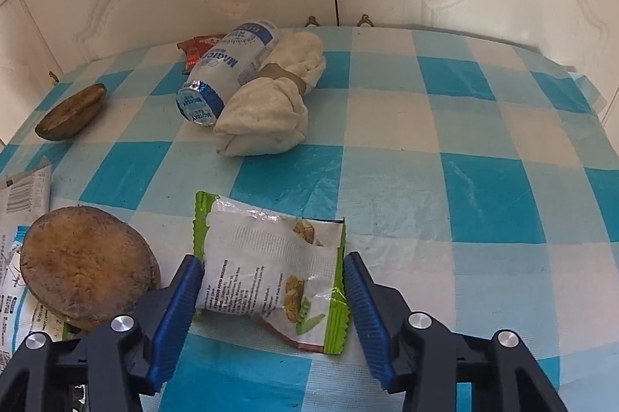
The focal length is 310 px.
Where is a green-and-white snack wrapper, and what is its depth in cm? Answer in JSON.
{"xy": [274, 274], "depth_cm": 11.6}
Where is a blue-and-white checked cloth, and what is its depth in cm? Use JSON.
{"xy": [477, 193], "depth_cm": 13.8}
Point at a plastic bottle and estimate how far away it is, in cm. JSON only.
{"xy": [223, 76], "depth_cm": 18.3}
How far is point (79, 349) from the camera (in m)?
0.063
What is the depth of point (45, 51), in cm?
35.0
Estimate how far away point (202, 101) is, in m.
0.181
